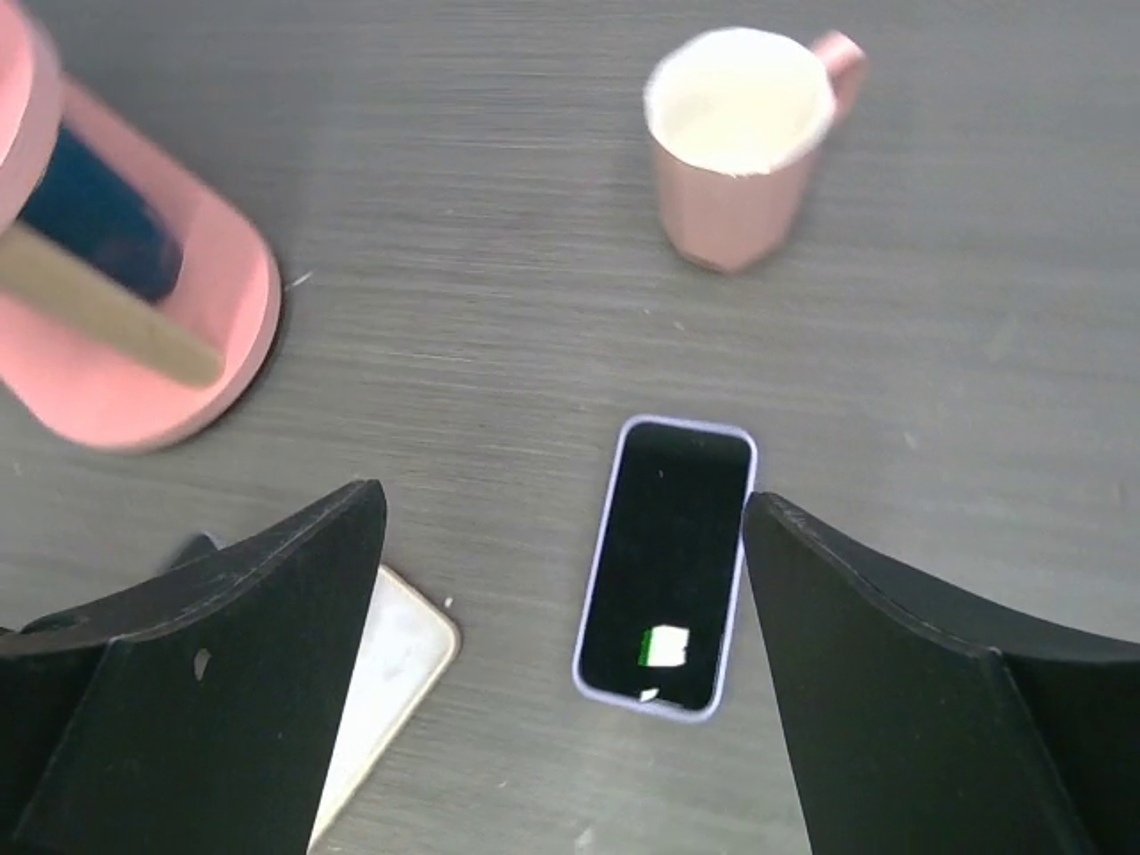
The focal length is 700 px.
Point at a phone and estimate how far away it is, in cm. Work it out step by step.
Position in the image: (654, 633)
Edge pixels: (642, 711), (687, 420)
Apparent span = √((687 − 642)² + (711 − 420)²) = 294 px
Real span ≈ 15.1 cm
Depth = focal length × real span ÷ apparent span = 700 × 15.1 ÷ 294 = 36.0 cm
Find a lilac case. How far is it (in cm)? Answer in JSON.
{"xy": [651, 708], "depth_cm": 34.0}
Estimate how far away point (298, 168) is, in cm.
49.3
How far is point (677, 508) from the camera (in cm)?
36.7
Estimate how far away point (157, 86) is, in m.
0.540
